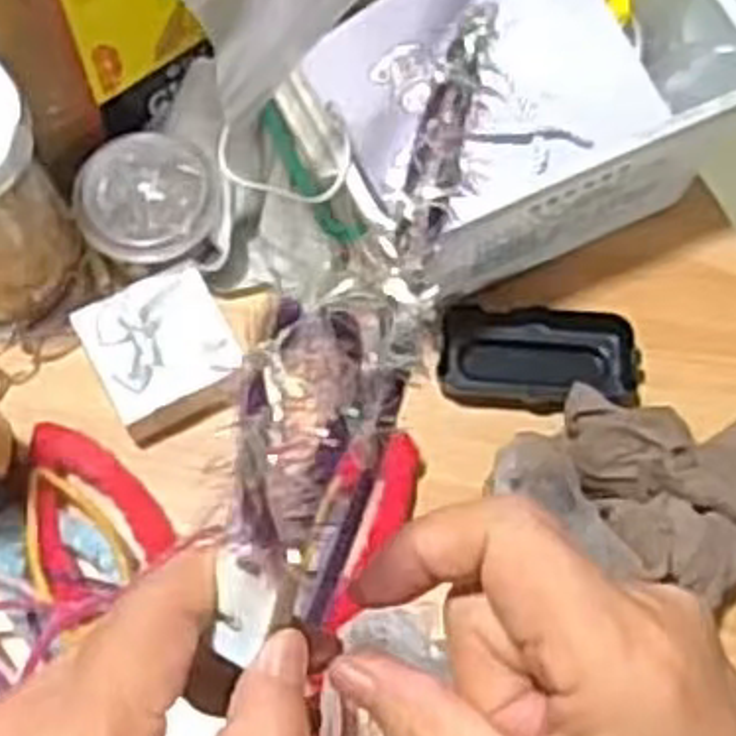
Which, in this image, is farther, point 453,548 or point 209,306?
point 209,306

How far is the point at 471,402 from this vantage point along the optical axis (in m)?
0.712

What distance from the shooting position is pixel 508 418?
70.4cm

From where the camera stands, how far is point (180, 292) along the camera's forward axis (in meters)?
0.711

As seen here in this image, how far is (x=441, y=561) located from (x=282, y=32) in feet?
1.067

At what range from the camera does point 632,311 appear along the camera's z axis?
29.31 inches

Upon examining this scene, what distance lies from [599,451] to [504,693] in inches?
14.53

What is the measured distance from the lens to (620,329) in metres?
0.710

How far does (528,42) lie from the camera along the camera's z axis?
67.8 cm

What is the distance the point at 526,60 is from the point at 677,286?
0.538ft

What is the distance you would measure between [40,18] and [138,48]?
5.4 cm

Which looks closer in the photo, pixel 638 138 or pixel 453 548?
pixel 453 548

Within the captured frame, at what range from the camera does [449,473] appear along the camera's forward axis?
70.2 cm

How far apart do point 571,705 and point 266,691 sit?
6.7 cm

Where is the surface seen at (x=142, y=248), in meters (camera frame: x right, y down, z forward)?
(-0.125, -0.066, 0.707)

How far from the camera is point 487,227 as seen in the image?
0.678 meters

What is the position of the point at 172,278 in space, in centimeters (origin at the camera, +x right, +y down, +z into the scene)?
(-10.9, -5.0, 71.4)

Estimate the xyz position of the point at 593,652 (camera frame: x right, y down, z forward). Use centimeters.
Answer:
(4.6, 5.8, 26.3)

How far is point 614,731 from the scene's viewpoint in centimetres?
26.1

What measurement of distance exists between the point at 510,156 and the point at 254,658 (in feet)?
1.441

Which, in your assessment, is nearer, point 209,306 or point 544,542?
point 544,542
